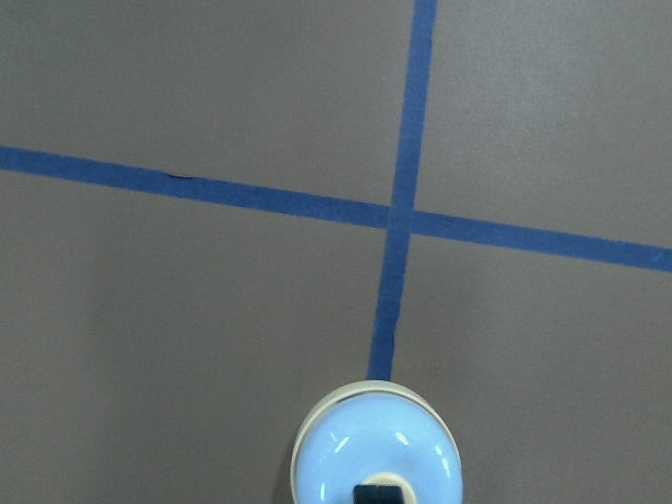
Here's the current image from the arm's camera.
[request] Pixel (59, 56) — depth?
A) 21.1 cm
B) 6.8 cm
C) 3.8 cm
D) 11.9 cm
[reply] A
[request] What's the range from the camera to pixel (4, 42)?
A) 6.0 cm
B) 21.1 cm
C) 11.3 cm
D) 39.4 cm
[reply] B
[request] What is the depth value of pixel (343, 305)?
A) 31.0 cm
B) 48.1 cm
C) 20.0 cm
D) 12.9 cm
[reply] C
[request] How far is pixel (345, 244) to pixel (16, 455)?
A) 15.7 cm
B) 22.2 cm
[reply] A
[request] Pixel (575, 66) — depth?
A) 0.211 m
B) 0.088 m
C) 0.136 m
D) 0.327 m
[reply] A
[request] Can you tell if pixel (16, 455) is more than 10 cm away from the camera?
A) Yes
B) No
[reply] A
